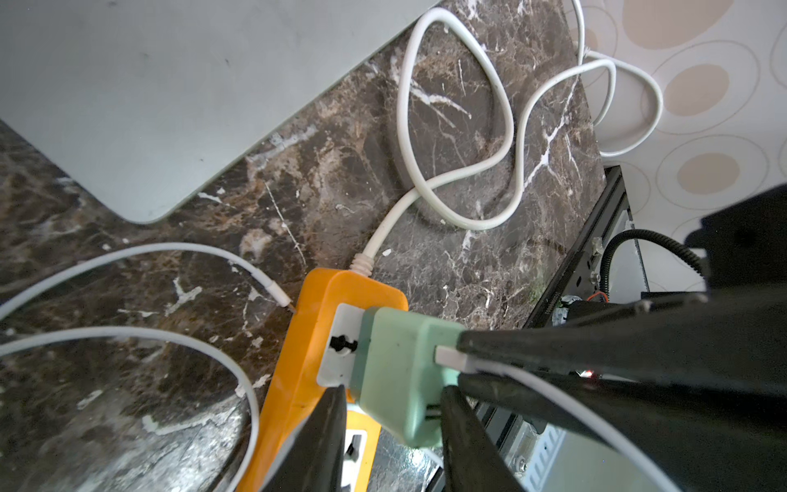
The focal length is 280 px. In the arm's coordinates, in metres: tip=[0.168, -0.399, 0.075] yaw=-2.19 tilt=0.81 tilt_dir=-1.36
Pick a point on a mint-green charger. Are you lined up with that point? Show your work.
Mint-green charger: at (401, 374)
Where the gripper would land if it went straight down: (389, 401)
Error right in the image: about 0.005 m
Error up in the image: about 0.007 m
Image right, in the arm's axes = (cos(yaw), sin(yaw)) = (cos(-2.19), sin(-2.19)) = (-0.580, -0.814)
Image up, in the arm's axes = (-sin(yaw), cos(yaw)) = (0.814, -0.580)
Move = error right * image right + error up * image up = 0.005 * (-0.580, -0.814) + 0.007 * (0.814, -0.580) = (0.003, -0.008) m
New position = tip + move = (0.168, -0.399) + (0.003, -0.008) = (0.171, -0.407) m
Distance to move = sqrt(0.003^2 + (-0.008)^2) = 0.009 m
Lined up (within 0.02 m)? 0.009 < 0.02, so yes
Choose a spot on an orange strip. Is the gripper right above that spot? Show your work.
Orange strip: at (307, 340)
Where the gripper would land if it went straight down: (389, 401)
Error right in the image: about -0.016 m
Error up in the image: about 0.014 m
Image right, in the arm's axes = (cos(yaw), sin(yaw)) = (cos(-2.19), sin(-2.19)) = (-0.580, -0.814)
Image up, in the arm's axes = (-sin(yaw), cos(yaw)) = (0.814, -0.580)
Move = error right * image right + error up * image up = -0.016 * (-0.580, -0.814) + 0.014 * (0.814, -0.580) = (0.021, 0.005) m
New position = tip + move = (0.168, -0.399) + (0.021, 0.005) = (0.189, -0.394) m
Distance to move = sqrt(0.021^2 + 0.005^2) = 0.022 m
Lined up (within 0.02 m)? 0.022 >= 0.02, so no
